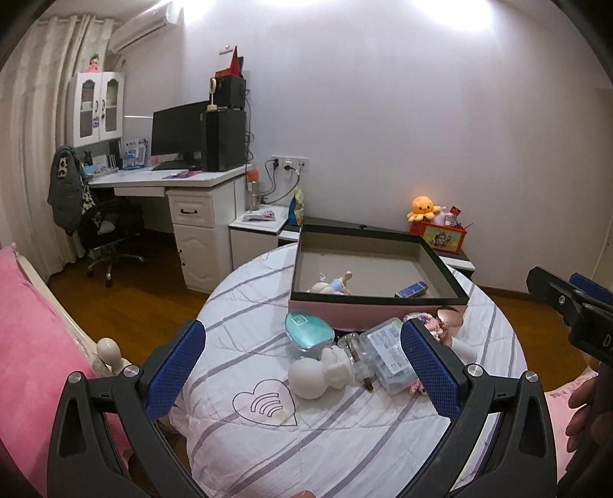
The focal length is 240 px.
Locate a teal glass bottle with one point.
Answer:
(306, 331)

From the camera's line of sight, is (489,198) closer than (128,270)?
Yes

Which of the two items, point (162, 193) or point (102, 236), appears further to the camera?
point (102, 236)

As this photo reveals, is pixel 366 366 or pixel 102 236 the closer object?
pixel 366 366

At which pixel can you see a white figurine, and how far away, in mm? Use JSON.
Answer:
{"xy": [320, 377], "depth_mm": 210}

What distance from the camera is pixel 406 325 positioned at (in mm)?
101

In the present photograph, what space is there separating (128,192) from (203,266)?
70.5 cm

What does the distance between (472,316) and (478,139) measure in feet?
4.585

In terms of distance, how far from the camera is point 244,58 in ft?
3.762

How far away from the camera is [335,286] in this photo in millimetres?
359

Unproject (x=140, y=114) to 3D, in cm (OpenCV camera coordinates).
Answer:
(-141.7, -121.2, 145.9)

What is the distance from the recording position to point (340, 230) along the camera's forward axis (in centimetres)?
49.9

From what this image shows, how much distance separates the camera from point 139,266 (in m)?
1.575

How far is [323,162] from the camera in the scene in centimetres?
140.0

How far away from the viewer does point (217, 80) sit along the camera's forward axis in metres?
1.009

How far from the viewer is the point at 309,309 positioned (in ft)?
1.007

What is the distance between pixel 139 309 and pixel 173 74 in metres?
1.750

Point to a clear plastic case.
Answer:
(387,356)

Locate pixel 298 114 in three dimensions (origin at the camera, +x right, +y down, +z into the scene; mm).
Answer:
(-11, -850, 1284)

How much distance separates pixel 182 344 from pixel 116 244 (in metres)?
2.053
